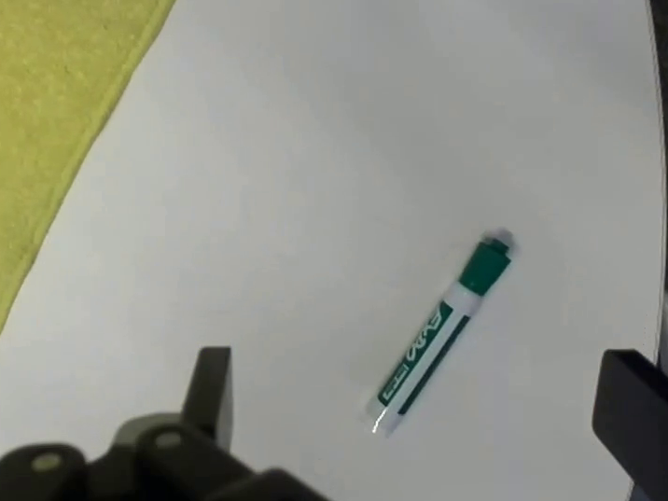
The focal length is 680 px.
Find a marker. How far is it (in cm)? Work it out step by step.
Pixel: (434, 343)
Opposite edges: (372, 431), (507, 232)
Size in pixels = √((507 - 372)² + (431 - 232)²) = 240 px
True size ≈ 12.9 cm
Distance from the camera = focal length · true size / size in pixels = 680 · 12.9 / 240 = 36.5 cm
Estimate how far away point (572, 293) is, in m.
0.36
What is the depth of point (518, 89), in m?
0.33
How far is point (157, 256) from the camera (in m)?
0.36
